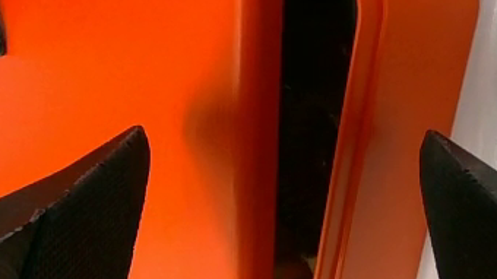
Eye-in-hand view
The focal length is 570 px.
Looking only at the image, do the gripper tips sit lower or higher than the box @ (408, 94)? lower
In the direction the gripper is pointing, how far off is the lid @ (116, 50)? around 1.6 inches
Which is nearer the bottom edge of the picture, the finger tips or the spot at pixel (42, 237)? the spot at pixel (42, 237)
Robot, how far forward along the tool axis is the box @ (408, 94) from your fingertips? around 0.4 inches
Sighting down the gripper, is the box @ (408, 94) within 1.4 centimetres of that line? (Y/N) N
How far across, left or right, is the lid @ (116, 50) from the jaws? left by 2.1 inches
